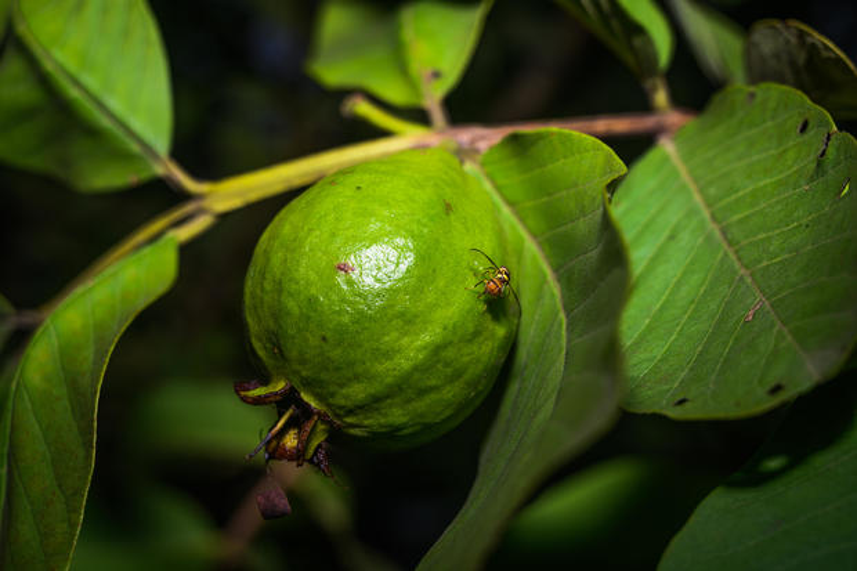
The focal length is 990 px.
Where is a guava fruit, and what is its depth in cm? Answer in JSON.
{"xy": [378, 304], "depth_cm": 18.5}
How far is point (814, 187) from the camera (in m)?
0.190
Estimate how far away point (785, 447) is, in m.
0.185
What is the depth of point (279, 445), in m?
0.204
